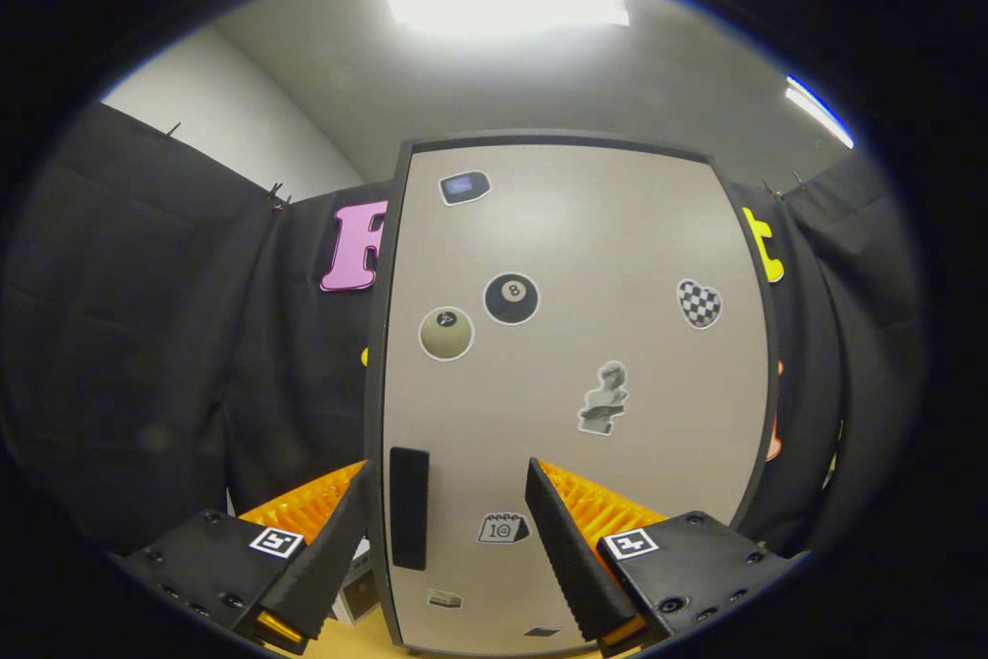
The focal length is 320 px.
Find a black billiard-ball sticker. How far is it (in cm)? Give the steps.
Position in the image: (511, 295)
Endpoints: (484, 299), (539, 299)
Span in pixels = 539 - 484 = 55 px
Real span ≈ 4.5 cm
Depth = focal length * real span / span in pixels = 320 * 4.5 / 55 = 26.2 cm
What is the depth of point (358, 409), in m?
0.691
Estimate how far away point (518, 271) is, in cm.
25.7
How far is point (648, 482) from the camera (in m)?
0.203
